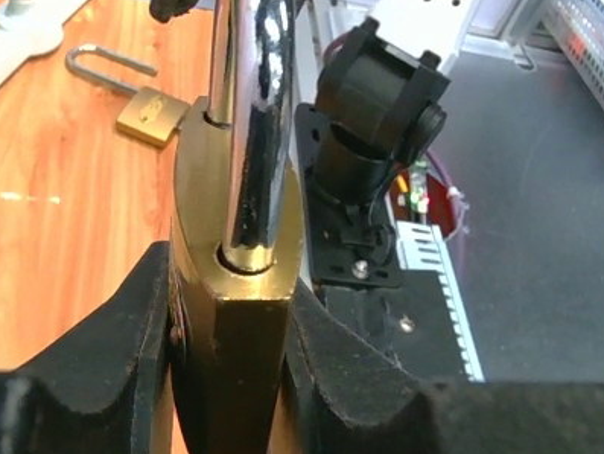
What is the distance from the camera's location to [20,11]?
53.8cm

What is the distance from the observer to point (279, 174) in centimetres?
8.3

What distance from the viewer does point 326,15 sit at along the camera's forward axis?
737mm

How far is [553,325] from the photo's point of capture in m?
0.529

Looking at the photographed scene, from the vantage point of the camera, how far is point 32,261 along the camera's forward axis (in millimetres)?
430

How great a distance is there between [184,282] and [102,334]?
15 mm

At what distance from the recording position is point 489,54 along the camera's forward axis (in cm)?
77.5

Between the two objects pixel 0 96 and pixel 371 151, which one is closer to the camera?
pixel 371 151

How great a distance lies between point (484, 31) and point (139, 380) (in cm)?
79.5

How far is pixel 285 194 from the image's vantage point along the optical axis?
8.7 centimetres

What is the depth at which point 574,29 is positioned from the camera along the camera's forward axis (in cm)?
77.2

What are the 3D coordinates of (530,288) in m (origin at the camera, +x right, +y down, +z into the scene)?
(0.180, 0.048, 0.546)

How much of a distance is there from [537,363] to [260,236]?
1.510ft

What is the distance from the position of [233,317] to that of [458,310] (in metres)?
0.441

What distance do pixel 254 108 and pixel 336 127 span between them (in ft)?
1.368

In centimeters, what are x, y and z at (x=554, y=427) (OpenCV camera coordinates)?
(1.4, 1.1, 3.9)

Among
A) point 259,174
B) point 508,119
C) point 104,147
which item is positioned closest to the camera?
point 259,174

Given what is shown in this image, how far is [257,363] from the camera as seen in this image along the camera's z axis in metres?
0.095

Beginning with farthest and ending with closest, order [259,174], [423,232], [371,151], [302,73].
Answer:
[302,73] > [423,232] > [371,151] > [259,174]

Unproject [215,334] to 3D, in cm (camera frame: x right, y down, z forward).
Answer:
(-1.2, 1.5, 9.0)

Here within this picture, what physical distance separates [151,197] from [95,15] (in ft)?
0.789

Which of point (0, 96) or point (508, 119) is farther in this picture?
point (508, 119)

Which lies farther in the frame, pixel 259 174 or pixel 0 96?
pixel 0 96
